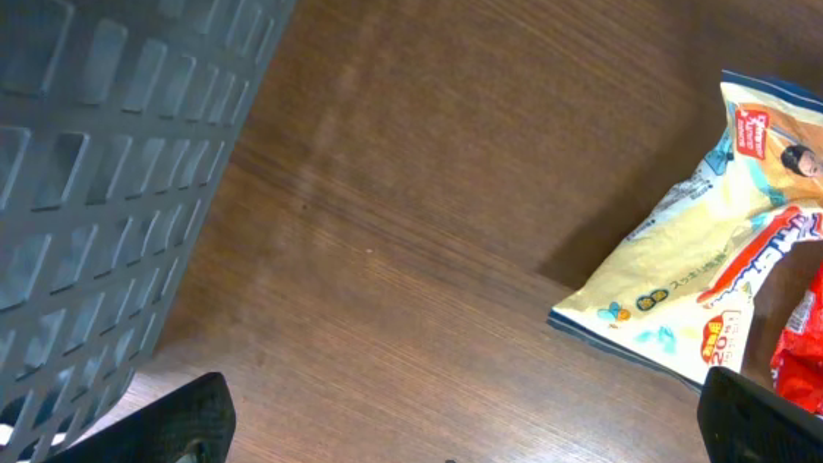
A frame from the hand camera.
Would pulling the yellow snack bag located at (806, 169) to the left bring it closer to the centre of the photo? yes
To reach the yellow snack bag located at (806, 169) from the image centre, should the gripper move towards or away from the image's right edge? towards
